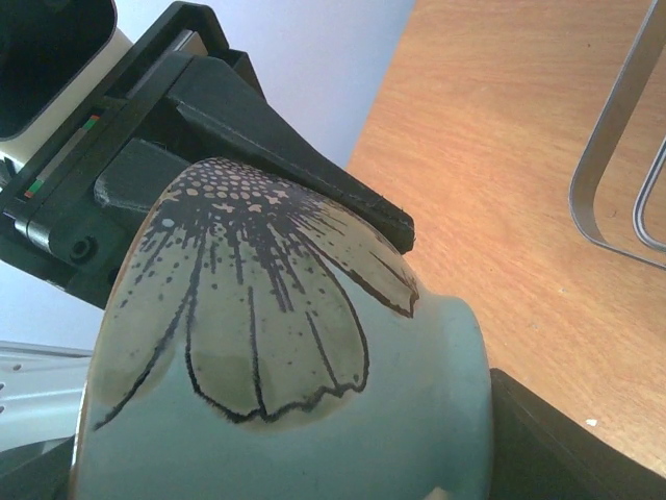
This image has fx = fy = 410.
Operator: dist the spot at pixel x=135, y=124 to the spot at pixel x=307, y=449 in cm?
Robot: 9.5cm
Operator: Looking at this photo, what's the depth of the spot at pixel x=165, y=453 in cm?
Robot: 5.7cm
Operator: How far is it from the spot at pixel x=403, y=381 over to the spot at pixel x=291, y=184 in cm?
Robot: 5.6cm
